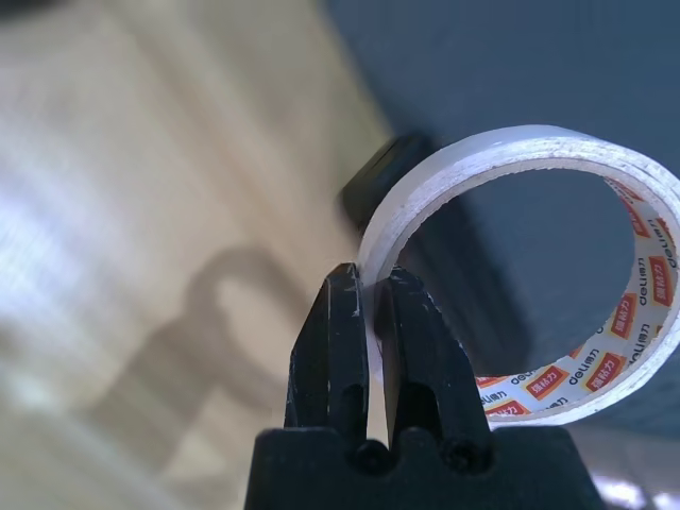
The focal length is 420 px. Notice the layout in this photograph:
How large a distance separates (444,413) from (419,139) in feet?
0.67

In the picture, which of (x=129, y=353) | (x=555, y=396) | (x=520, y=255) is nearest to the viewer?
(x=555, y=396)

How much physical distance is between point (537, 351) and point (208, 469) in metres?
0.24

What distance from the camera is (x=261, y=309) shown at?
20.3 cm

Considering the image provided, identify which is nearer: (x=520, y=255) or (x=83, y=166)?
(x=83, y=166)

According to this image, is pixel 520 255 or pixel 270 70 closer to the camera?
pixel 270 70

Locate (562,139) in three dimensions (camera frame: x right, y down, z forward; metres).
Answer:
(0.049, -0.024, 0.090)

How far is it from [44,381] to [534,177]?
263 mm

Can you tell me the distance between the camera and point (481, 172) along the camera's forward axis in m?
0.09

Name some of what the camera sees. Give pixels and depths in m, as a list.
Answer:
- white tape roll (530, 277): 0.303 m

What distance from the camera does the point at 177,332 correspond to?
0.17m

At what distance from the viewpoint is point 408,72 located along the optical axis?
9.95 inches

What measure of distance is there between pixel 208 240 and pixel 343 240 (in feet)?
0.27

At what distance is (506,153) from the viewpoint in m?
0.09

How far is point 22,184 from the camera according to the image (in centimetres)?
14.5

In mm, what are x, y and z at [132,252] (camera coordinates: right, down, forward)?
(-80, 0, 167)

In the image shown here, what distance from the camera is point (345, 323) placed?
0.09 metres

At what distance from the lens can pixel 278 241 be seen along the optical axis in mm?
213
